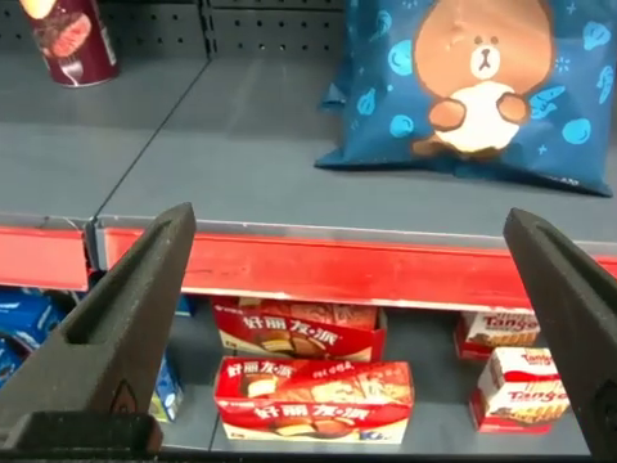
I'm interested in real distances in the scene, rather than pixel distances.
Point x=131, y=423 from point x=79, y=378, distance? About 14 mm.
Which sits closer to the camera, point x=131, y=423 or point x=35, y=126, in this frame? It's point x=131, y=423.
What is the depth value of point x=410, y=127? 268 mm.
